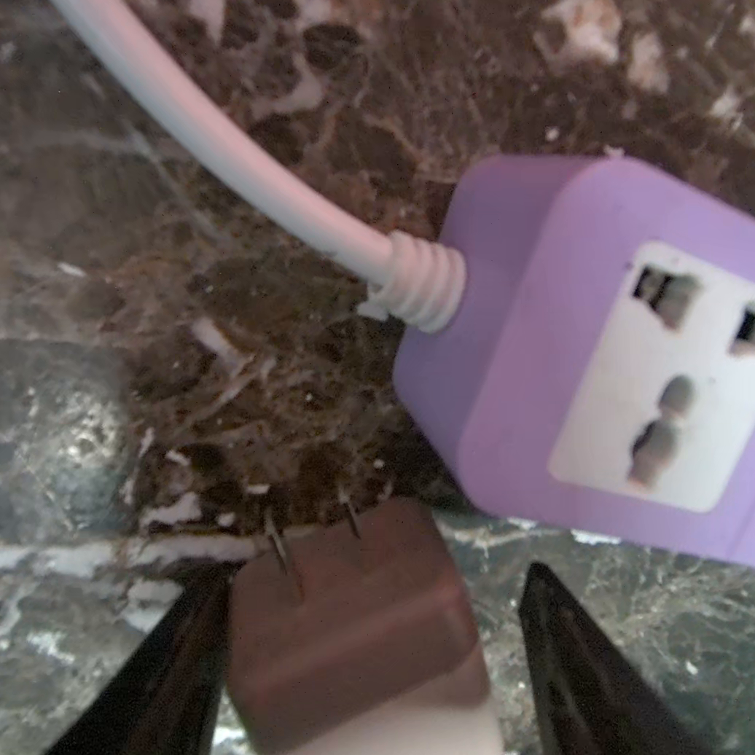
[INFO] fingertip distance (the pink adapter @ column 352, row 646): 2 centimeters.
